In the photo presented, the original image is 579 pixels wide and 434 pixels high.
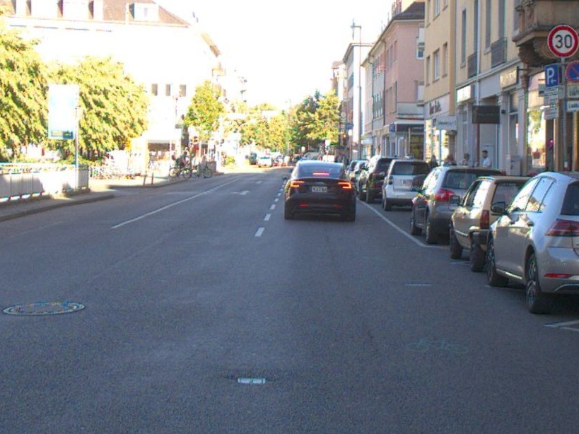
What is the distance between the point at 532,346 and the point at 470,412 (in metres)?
2.67

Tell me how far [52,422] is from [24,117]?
5142 centimetres

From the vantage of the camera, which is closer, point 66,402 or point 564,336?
point 66,402

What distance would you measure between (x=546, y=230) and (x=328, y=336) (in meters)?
3.23

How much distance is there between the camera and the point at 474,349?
9241 mm

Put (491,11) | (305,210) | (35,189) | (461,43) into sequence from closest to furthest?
(305,210), (35,189), (491,11), (461,43)

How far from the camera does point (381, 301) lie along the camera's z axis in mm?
12149

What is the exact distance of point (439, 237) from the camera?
2238 cm

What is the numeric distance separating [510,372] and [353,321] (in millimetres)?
2685

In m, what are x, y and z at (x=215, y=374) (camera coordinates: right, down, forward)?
(-0.51, 1.04, 7.98)

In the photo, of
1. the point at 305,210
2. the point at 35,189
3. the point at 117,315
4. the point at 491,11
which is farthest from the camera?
the point at 491,11

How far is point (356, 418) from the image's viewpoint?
6678 mm

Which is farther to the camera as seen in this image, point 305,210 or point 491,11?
point 491,11

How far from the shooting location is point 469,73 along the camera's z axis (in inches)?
1873

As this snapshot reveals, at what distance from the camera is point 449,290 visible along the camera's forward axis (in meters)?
13.4

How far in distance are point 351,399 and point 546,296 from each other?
5146 millimetres

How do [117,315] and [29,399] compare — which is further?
[117,315]

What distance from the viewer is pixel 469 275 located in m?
15.3

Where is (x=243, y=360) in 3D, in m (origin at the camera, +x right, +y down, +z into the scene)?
(-0.34, 1.02, 8.59)

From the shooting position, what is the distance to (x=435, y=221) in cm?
2203

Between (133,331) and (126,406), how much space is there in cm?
293

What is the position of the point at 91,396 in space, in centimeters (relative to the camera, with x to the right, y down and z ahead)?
(-123, 106, 714)

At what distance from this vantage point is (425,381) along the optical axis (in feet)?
25.8
